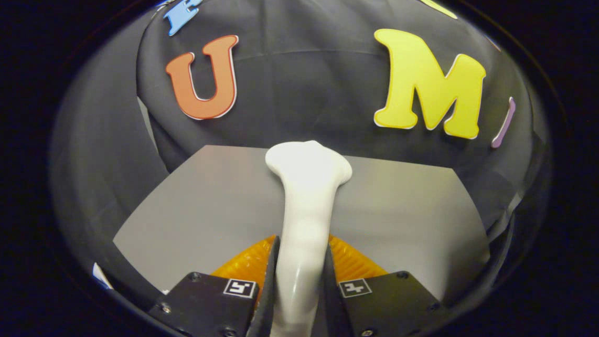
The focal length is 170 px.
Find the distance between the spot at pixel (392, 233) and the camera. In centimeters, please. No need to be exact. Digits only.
13
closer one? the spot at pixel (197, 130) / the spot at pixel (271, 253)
spot at pixel (271, 253)
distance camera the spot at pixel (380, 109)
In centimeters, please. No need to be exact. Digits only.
35
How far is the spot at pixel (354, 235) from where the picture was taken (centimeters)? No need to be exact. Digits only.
13
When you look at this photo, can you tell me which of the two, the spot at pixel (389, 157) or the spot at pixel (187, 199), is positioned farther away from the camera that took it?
spot at pixel (389, 157)
